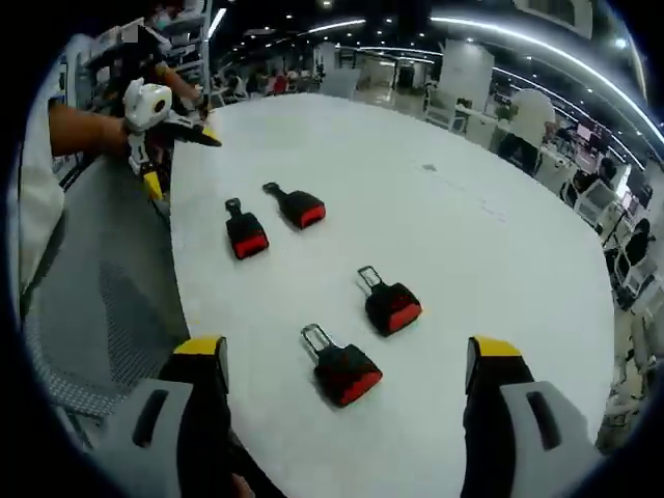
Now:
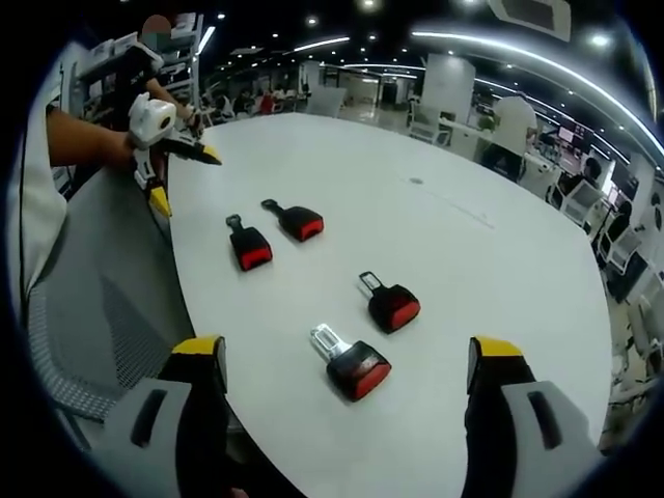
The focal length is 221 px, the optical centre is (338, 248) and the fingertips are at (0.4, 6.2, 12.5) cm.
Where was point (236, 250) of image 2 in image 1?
[230, 237]
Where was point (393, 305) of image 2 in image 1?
[392, 306]
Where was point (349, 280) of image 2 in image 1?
[347, 274]
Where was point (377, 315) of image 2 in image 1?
[374, 316]
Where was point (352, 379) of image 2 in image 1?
[339, 385]
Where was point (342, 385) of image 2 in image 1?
[330, 390]
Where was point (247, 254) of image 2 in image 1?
[242, 242]
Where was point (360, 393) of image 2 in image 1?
[347, 400]
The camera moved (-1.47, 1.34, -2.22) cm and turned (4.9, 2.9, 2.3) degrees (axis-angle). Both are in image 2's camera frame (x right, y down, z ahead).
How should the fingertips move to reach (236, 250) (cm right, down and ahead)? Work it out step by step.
Same point in image 1: (230, 237)
Lens distortion: small
With the camera's turn undone = (230, 237) rotated by (-4.9, -2.9, -2.3) degrees = (216, 261)
Shift in x = 216 - 236 = -20 px
Pixels from centre = 216 - 338 = -122 px
Depth = (focal length * move right - pixels from centre * move ahead) / shift = (221 * (-1.47) - (-122) * (-2.22)) / (-20) = (-324.87 - 270.84) / (-20) = -595.71 / (-20) = 29.8 cm
Right of the camera: about -15.0 cm
Down from the camera: about 0.2 cm
From the fingertips = (right, down, depth) - fingertips = (-15.0, 0.2, 29.8) - (0.4, 6.2, 12.5) = (-15.4, -6.0, 17.3) cm
Would closing now pinch that exact spot? no
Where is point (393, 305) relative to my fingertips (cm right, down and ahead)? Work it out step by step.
Same point in image 1: (392, 306)
Lens distortion: small
With the camera's turn undone = (392, 306) rotated by (-4.9, -2.9, -2.3) degrees = (384, 324)
Shift in y = 324 - 305 = 19 px
Pixels from centre = 324 - 248 = 76 px
Depth = (focal length * move down - pixels from centre * move ahead) / shift = (221 * 1.34 - 76 * (-2.22)) / 19 = (296.14 - (-168.72)) / 19 = 464.86 / 19 = 24.5 cm
Right of the camera: about 6.4 cm
Down from the camera: about 6.6 cm
From the fingertips = (right, down, depth) - fingertips = (6.4, 6.6, 24.5) - (0.4, 6.2, 12.5) = (6.0, 0.4, 12.0) cm
Would closing now pinch that exact spot? no
